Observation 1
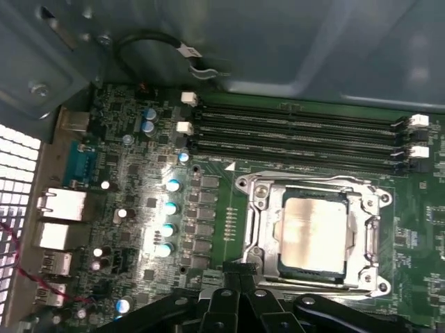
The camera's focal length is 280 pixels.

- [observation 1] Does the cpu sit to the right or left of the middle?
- right
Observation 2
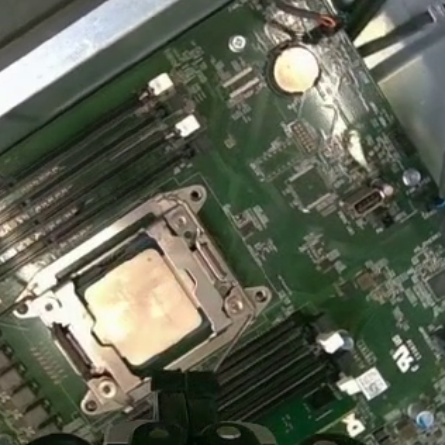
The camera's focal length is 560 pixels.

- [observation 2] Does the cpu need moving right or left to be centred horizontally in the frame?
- right
